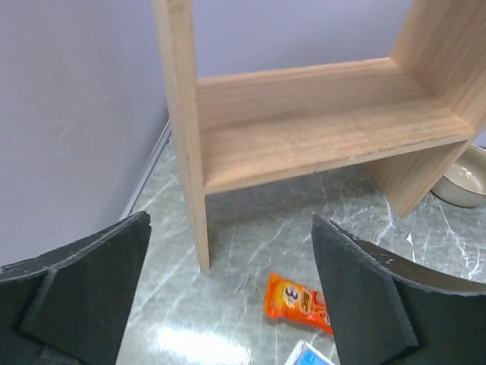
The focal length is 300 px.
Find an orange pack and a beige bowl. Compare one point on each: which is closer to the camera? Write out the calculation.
Orange pack: at (289, 299), depth ≈ 42.1 cm
Beige bowl: at (449, 190), depth ≈ 55.9 cm
Compare the depths: 42.1 < 55.9
Answer: orange pack
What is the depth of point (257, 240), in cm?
51.6
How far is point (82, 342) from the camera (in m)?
0.09
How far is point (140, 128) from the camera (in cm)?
59.0
